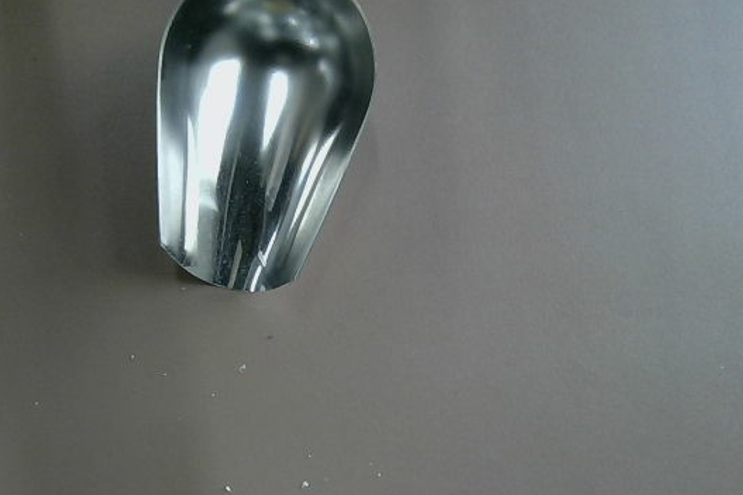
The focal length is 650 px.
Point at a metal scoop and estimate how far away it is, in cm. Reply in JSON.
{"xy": [265, 82], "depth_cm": 30.4}
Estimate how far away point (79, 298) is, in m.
0.333
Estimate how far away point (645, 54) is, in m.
0.333
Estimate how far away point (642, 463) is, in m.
0.339
